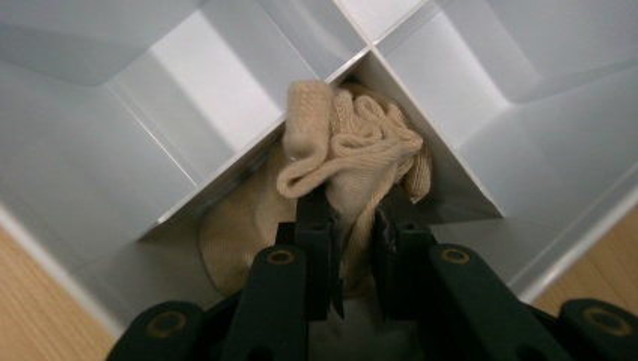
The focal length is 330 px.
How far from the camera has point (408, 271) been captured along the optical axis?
7.0 centimetres

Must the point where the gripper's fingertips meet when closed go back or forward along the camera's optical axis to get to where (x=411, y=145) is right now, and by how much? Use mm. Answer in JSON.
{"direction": "back", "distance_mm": 33}

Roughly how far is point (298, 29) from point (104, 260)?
0.09 m

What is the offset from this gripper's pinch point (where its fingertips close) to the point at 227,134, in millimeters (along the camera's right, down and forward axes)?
(-46, -25, 21)

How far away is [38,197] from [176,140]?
7.1 centimetres

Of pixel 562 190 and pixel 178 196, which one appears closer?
pixel 562 190

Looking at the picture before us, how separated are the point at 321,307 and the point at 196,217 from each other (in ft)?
0.23

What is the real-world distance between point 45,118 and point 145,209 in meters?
0.03

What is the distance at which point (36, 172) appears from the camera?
0.07m

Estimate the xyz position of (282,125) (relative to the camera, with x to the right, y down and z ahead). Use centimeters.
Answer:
(-0.8, -1.3, 7.6)

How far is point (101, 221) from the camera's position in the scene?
75mm

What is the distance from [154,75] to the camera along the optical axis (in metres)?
0.13

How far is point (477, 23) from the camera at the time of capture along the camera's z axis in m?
0.14

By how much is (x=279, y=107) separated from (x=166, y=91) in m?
0.04

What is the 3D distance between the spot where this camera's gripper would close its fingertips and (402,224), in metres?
0.04

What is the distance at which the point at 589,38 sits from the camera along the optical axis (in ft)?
0.39

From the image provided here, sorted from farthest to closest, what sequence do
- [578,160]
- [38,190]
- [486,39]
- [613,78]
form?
[486,39]
[613,78]
[578,160]
[38,190]

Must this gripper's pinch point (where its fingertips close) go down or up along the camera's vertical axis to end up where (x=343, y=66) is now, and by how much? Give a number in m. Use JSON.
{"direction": "up", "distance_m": 0.032}

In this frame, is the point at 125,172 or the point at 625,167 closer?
the point at 625,167

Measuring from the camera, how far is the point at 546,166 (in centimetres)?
9.7

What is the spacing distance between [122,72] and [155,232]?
0.08 meters

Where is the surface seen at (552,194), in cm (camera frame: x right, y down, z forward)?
(6.1, 0.4, 8.5)

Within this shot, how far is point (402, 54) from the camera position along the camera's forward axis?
5.46 inches

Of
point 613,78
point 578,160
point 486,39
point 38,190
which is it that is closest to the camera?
point 38,190

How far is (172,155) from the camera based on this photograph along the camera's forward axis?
131 mm

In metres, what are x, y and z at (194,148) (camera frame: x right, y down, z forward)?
(-0.050, -0.013, 0.132)
